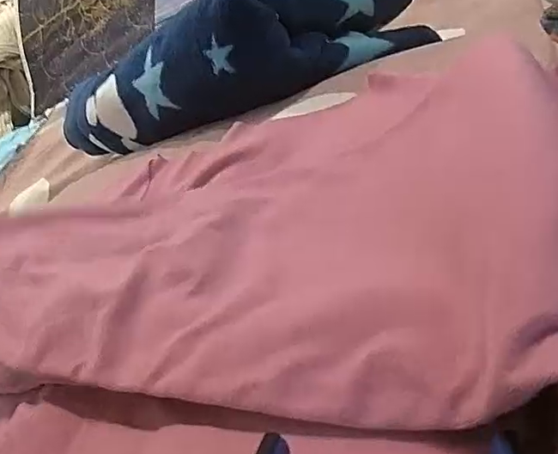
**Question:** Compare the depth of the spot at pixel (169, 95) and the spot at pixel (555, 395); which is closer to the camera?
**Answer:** spot at pixel (555, 395)

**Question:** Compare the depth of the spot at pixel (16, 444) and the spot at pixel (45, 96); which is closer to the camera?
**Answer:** spot at pixel (16, 444)

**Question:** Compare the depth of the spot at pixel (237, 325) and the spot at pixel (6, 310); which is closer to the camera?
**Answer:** spot at pixel (237, 325)

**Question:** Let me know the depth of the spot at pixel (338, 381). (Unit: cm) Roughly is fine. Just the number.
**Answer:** 14

